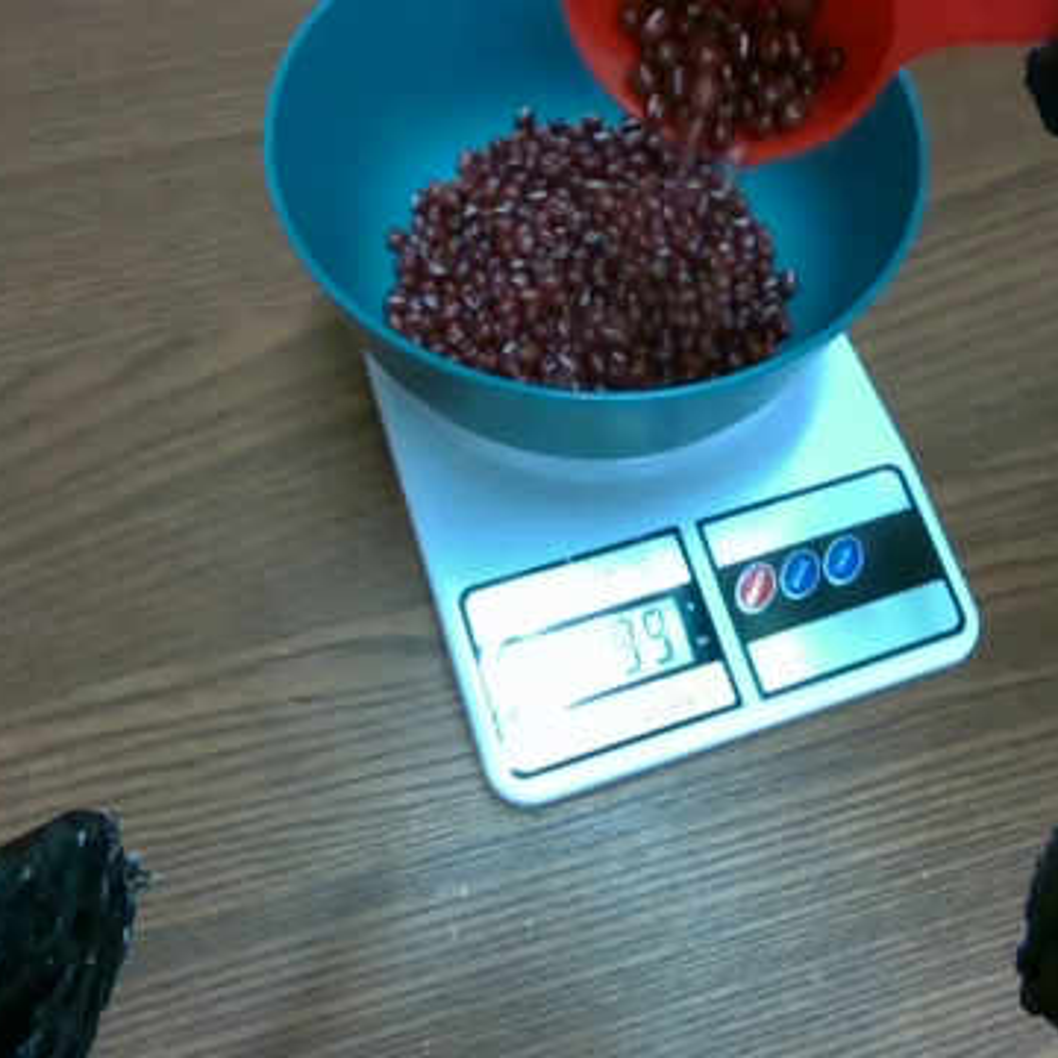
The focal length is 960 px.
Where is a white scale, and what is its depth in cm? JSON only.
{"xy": [700, 589], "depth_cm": 27.9}
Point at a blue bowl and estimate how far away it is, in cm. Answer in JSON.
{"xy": [407, 77], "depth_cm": 28.3}
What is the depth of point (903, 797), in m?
0.28
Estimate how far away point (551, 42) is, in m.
0.30
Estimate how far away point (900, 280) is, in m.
0.35
